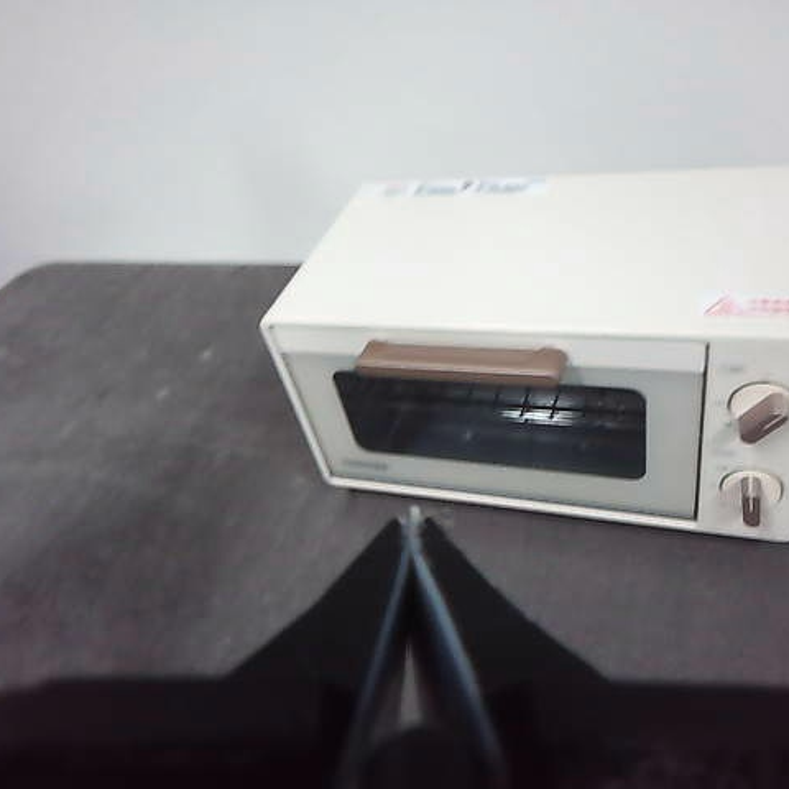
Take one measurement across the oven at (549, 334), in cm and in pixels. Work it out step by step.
Real size: about 26.0 cm
Endpoints: (549, 178), (549, 512)
Size in the image = 512 - 178 = 334 px
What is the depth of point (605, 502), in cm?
54.1
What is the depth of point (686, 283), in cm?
45.5
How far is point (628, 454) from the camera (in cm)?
50.1
